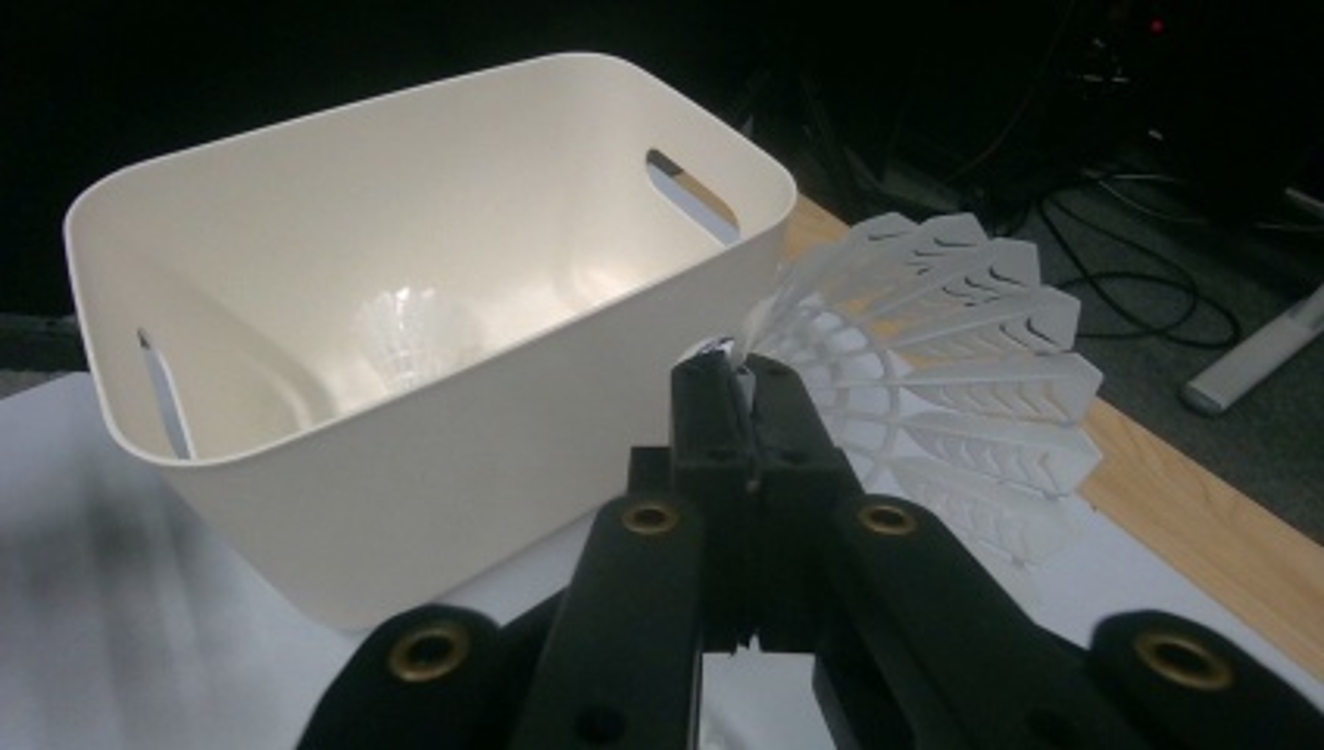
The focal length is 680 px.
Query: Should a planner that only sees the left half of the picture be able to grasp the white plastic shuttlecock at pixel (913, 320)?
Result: no
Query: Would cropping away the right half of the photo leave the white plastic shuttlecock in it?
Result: no
